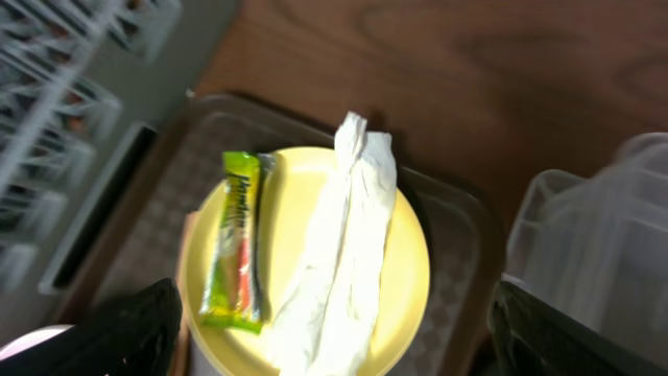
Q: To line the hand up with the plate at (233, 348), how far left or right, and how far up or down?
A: Left 2.9 inches, then down 5.7 inches.
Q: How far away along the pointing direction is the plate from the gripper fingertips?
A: Around 4.2 inches.
